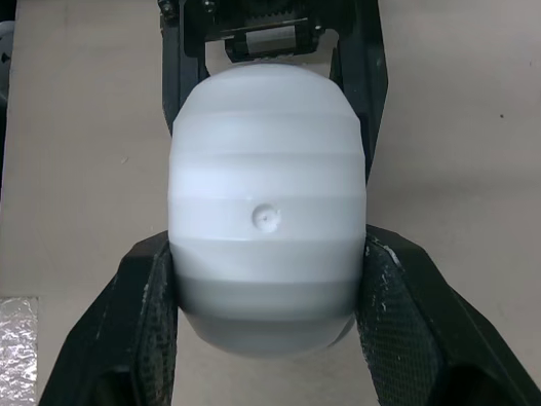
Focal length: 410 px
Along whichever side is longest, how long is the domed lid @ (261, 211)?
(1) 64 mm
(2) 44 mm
1
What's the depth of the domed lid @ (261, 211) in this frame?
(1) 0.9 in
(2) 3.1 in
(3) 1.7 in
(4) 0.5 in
2
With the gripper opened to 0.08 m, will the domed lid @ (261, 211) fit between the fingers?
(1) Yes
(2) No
1
